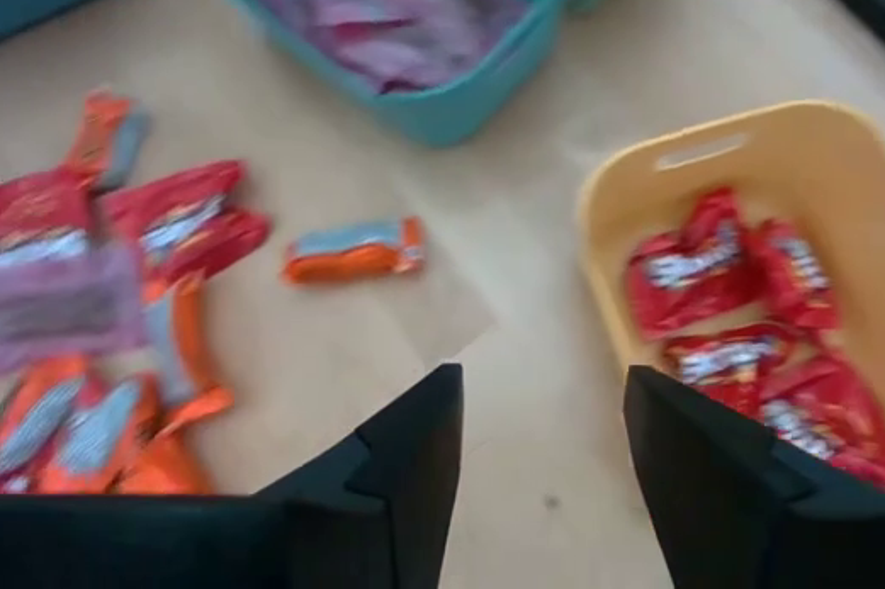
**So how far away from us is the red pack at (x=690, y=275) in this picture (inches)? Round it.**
11 in

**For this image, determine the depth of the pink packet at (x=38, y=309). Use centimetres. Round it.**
31 cm

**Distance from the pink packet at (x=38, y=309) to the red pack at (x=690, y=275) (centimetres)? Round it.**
37 cm

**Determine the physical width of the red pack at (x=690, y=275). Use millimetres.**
66 mm

